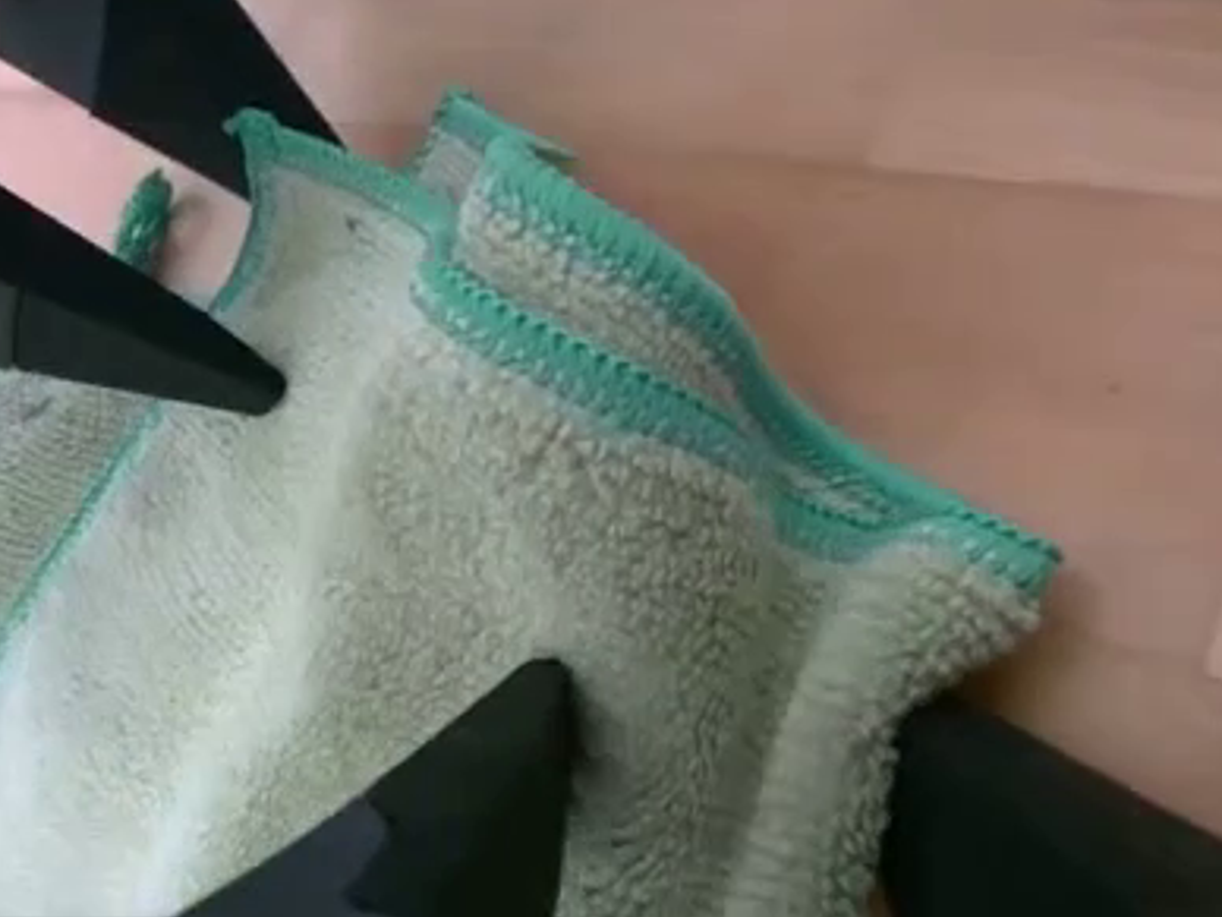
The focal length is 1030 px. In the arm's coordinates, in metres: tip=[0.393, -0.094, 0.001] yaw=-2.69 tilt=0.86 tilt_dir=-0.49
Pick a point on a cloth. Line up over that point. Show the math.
Cloth: at (206, 600)
Going straight down, the gripper lands at: (734, 696)
Error right in the picture ≈ -0.089 m
Error up in the picture ≈ 0.021 m
Picture right, in the arm's axes = (cos(yaw), sin(yaw)) = (cos(-2.69), sin(-2.69)) = (-0.900, -0.436)
Picture up, in the arm's axes = (-sin(yaw), cos(yaw)) = (0.436, -0.900)
Move = error right * picture right + error up * picture up = -0.089 * (-0.900, -0.436) + 0.021 * (0.436, -0.900) = (0.089, 0.020) m
Target = tip + move = (0.393, -0.094) + (0.089, 0.020) = (0.482, -0.074) m
Distance to move = sqrt(0.089^2 + 0.020^2) = 0.091 m
Lined up already (within 0.02 m)? 0.091 >= 0.02, so no
